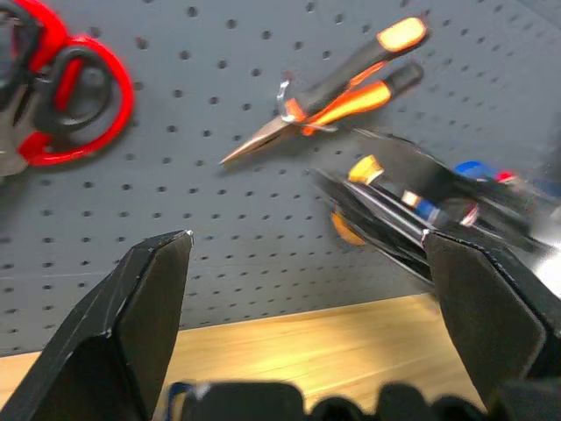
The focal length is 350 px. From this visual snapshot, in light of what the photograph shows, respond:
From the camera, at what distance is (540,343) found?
6.2 centimetres

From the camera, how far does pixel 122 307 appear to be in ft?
0.211

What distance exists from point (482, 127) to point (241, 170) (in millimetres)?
265

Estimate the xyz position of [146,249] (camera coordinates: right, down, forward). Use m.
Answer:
(-0.031, 0.009, 0.080)

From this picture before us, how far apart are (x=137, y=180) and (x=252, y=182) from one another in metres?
0.088

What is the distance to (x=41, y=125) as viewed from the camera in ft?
0.596

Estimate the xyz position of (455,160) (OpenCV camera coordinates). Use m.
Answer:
(0.188, -0.056, 0.371)

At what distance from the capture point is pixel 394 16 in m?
0.242

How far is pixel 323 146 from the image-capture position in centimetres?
28.5

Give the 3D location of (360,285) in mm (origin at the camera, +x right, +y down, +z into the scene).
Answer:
(103, 95, 447)

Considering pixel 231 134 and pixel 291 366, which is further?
pixel 291 366

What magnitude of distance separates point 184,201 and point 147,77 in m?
0.095

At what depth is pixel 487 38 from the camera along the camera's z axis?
0.290 metres

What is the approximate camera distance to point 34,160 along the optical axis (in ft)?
0.643

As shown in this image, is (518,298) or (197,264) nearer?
(518,298)

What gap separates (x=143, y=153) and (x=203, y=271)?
135 mm

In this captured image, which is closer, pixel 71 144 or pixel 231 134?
pixel 71 144

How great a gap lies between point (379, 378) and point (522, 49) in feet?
1.181

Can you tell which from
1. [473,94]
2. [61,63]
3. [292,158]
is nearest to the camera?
[61,63]

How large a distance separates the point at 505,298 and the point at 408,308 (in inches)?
17.95

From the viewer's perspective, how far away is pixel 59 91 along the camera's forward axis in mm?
178

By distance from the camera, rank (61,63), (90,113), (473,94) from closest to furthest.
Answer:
(61,63) < (90,113) < (473,94)

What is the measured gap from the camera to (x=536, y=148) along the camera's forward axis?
0.422 m
